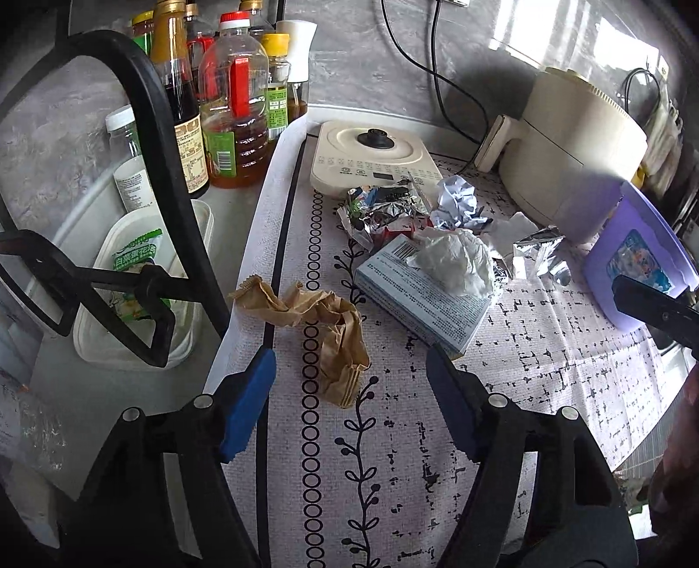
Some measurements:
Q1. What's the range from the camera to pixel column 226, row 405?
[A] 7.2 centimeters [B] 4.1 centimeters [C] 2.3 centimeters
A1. [A]

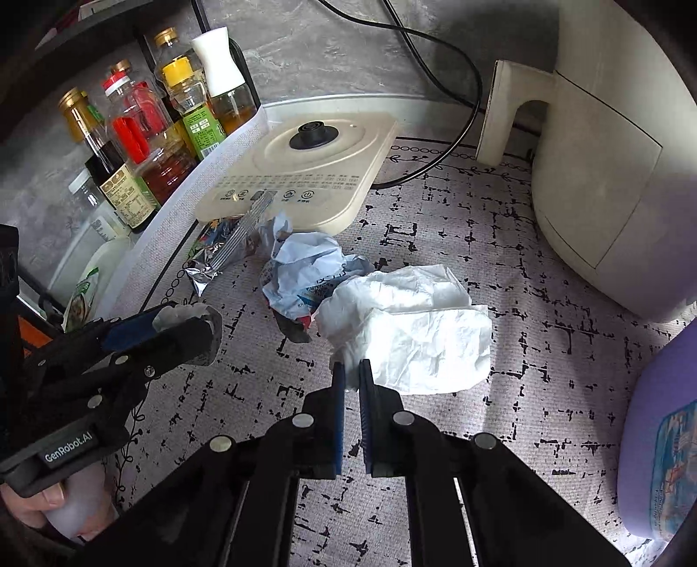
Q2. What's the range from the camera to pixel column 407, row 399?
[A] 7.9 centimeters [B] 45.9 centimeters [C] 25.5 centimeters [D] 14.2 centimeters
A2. [D]

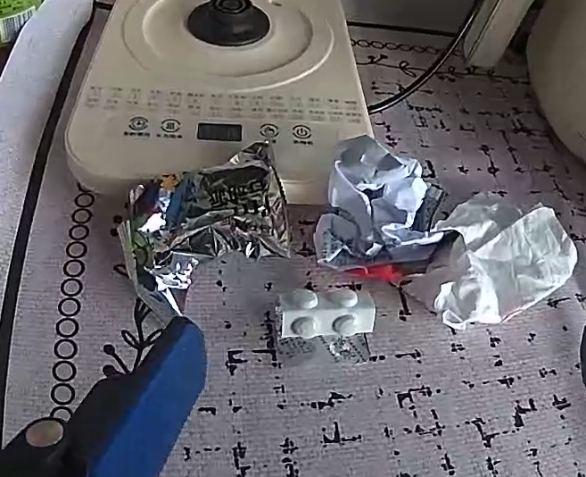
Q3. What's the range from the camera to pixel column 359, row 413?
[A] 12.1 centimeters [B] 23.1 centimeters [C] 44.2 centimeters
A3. [B]

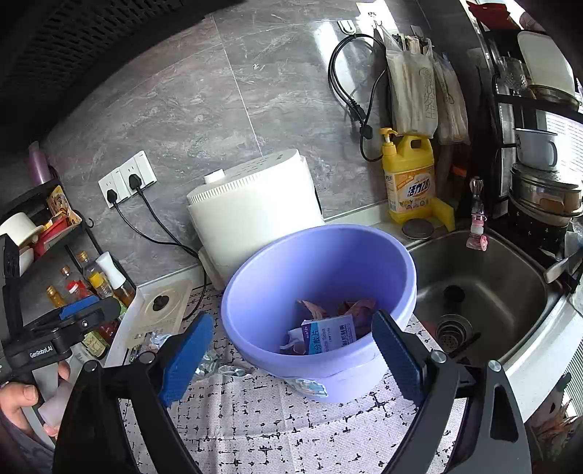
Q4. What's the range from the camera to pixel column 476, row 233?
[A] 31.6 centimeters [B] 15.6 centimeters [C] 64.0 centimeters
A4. [A]

